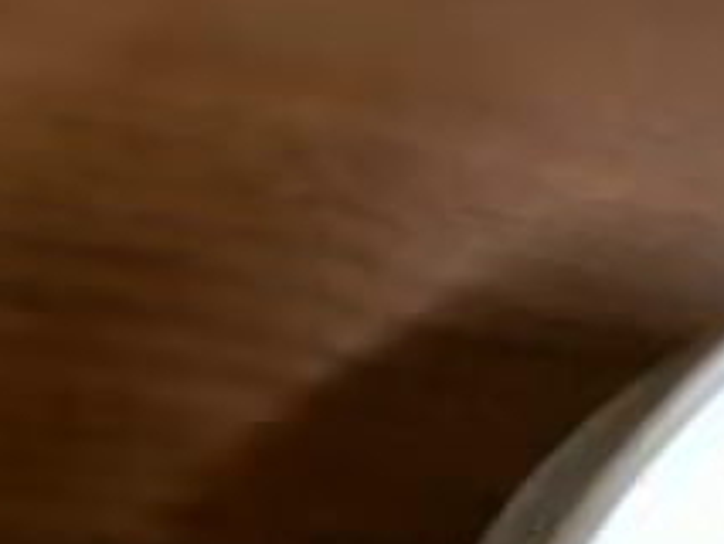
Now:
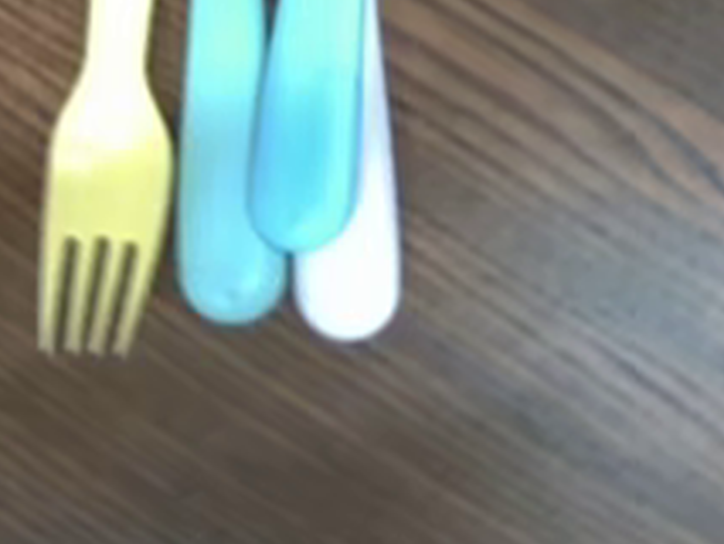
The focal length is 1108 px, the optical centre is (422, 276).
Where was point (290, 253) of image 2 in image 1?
out of view
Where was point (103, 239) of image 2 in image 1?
out of view
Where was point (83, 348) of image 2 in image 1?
out of view
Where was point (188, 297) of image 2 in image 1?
out of view
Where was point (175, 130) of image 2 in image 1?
out of view
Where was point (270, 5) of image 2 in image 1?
out of view
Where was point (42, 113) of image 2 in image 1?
out of view
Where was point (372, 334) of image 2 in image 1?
out of view
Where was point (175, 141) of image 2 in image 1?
out of view
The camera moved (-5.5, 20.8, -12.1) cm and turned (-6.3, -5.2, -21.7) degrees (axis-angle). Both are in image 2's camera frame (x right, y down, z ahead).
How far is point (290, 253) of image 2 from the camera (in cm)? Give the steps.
Same point in image 1: out of view, so can't triangulate
Estimated depth ≈ 23.0 cm
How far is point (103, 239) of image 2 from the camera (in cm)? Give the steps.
Same point in image 1: out of view, so can't triangulate
Estimated depth ≈ 23.0 cm
